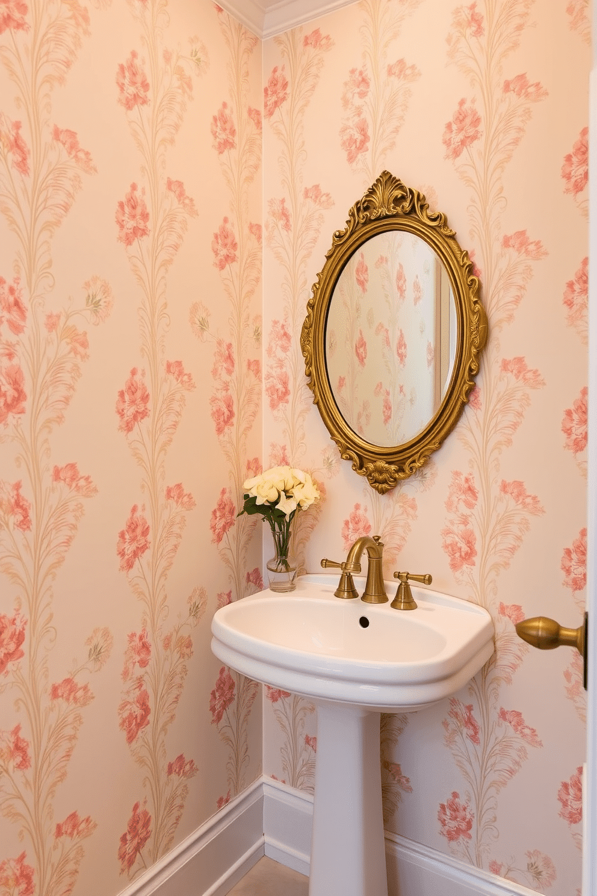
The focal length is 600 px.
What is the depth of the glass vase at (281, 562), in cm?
168.2
